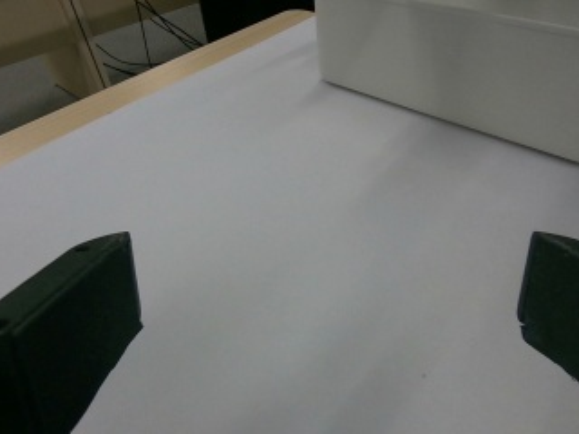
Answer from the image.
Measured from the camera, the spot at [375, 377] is 19.0 cm away.
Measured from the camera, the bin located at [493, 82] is 29.5 cm away.
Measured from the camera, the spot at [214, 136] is 35.0 cm away.
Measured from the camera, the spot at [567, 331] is 7.9 cm away.
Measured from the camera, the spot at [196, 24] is 182.9 cm away.
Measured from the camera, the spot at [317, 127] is 35.5 cm away.
